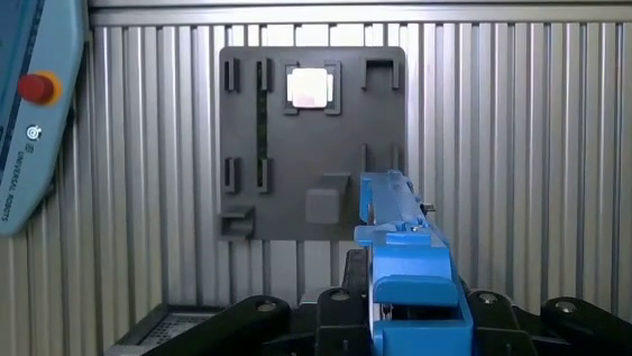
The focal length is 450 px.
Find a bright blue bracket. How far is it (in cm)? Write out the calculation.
Location: (412, 272)
Edges: (372, 286), (456, 272)
Size in pixels = √((456 − 372)² + (286 − 272)²) = 85 px
Real size ≈ 2.2 cm
Distance = focal length × real size ÷ size in pixels = 450 × 2.2 ÷ 85 = 11.6 cm
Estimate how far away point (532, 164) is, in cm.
49.5
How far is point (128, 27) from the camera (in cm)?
49.9
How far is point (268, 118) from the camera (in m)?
0.489
